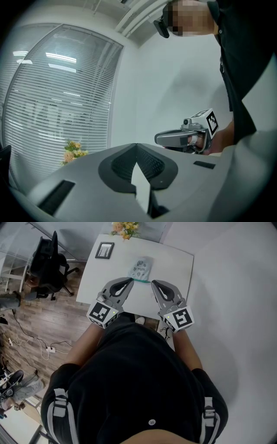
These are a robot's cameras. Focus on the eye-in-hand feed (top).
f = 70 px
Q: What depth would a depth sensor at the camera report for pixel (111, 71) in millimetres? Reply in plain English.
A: It's about 643 millimetres away.
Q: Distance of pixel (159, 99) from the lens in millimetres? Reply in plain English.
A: It's 554 millimetres away.
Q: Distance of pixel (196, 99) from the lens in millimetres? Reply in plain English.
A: Estimated at 343 millimetres.
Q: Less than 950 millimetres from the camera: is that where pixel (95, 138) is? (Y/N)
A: Y
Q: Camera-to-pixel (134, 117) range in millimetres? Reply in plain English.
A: It's about 720 millimetres away.
